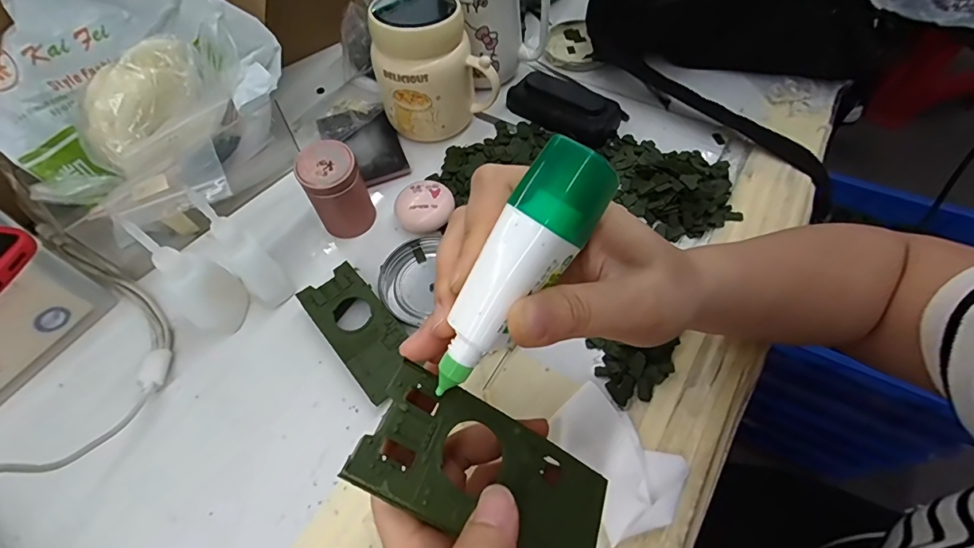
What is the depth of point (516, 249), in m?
0.149
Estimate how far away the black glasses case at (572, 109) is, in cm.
44.2
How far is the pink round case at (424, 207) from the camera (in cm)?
38.1
